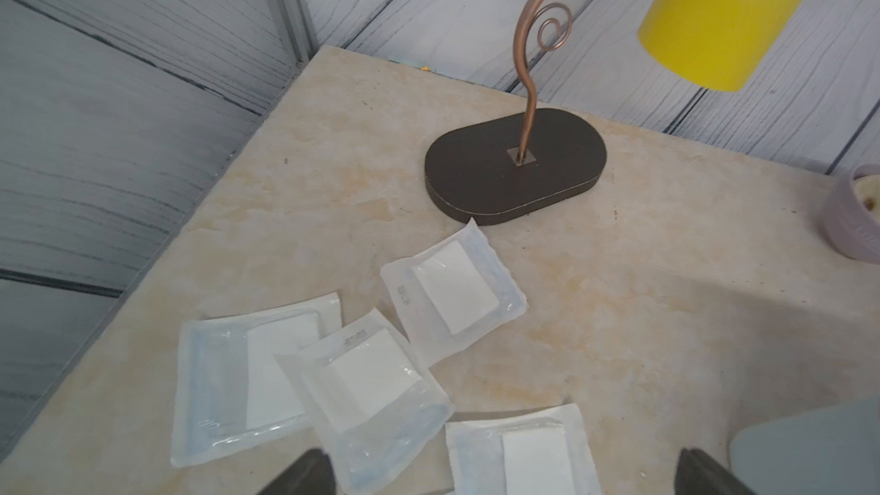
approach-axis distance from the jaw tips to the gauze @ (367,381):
14 cm
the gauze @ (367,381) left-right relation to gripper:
left
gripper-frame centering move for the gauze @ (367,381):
left by 9 cm, then down by 11 cm
